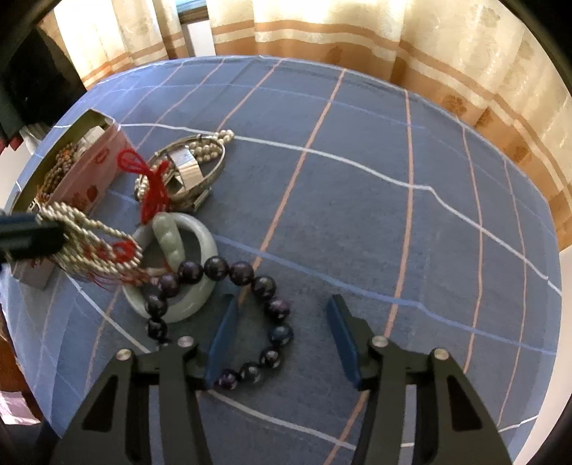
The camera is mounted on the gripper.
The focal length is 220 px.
Estimate the distance between the camera and the spot at (421, 125). (Unit: centimeters) Roughly is fine. -> approximately 18 cm
depth of the spot at (195, 209)
(Unit: centimeters) Roughly is fine. -> approximately 15 cm
How far does the spot at (312, 227) lie from the point of view of this shot in centimeters? Roughly is fine. -> approximately 14 cm
I'd like the distance from the camera to the spot at (251, 428). (Unit: centimeters) Roughly is fine. -> approximately 9 cm
Report the point-to-point distance between the spot at (251, 428) and the spot at (321, 129). (Unit: centimeters) Roughly is fine. -> approximately 23 cm
State how much farther from the camera the spot at (321, 129) is than the spot at (137, 365). (Unit: centimeters) Roughly is fine. -> approximately 11 cm
Depth estimate for the spot at (159, 281), please. (Unit: centimeters) Roughly is fine. -> approximately 10 cm
Between the spot at (312, 227) and the spot at (137, 365), what's the distance in centimeters? Roughly is fine. -> approximately 12 cm
